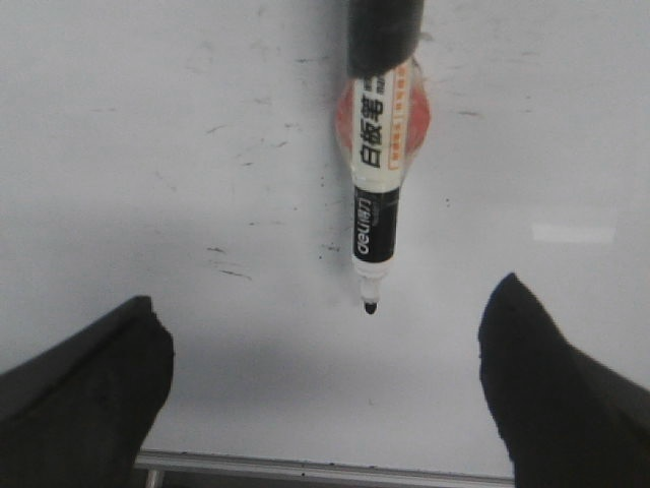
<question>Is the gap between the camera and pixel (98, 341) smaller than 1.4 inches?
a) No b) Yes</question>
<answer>a</answer>
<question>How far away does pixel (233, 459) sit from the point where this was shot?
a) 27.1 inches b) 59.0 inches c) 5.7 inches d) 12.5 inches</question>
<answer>d</answer>
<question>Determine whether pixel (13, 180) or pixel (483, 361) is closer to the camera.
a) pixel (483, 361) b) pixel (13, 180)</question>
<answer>a</answer>
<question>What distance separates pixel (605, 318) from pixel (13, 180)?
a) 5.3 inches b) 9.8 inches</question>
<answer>b</answer>
